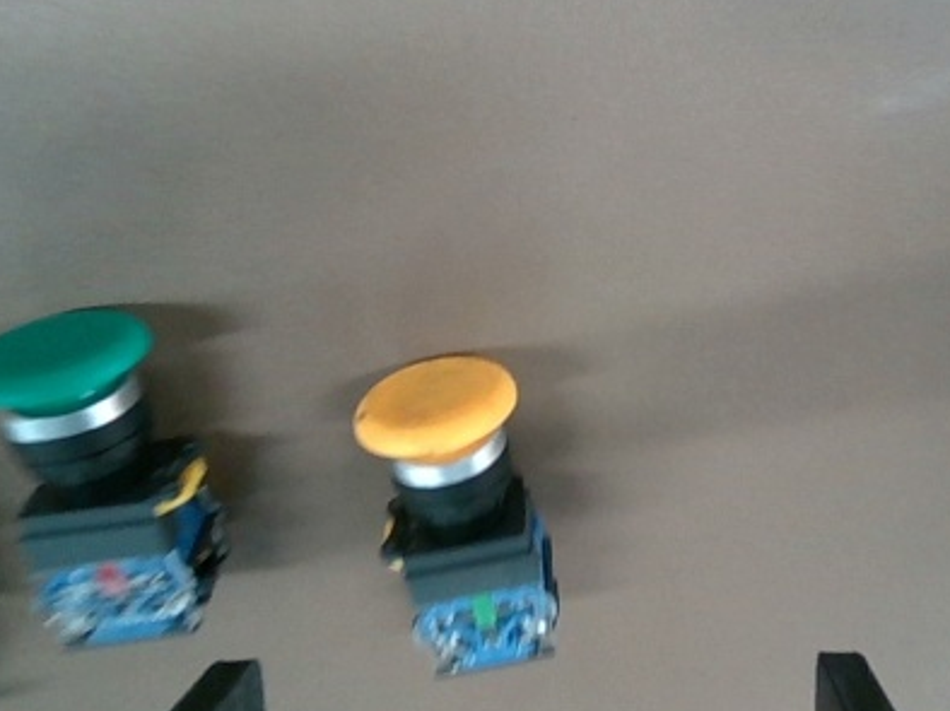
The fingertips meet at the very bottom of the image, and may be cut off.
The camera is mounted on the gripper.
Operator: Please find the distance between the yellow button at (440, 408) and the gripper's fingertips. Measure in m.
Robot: 0.073 m
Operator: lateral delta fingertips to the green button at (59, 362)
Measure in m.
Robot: 0.112 m to the left
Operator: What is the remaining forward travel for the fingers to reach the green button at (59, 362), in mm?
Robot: 47 mm
